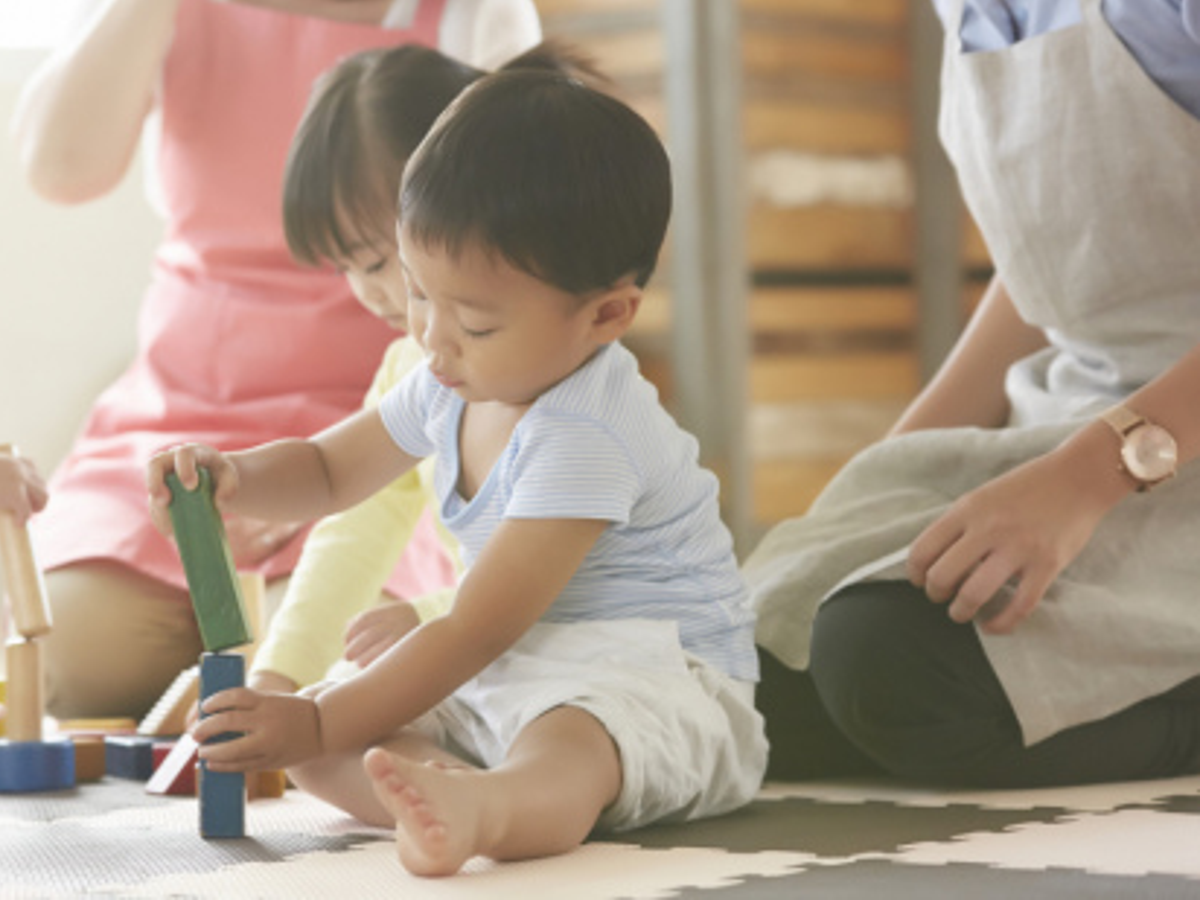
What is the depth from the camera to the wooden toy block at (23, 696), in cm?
263.4
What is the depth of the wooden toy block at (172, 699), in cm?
277.4
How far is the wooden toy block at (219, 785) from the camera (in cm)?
231.3
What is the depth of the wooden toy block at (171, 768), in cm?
253.8
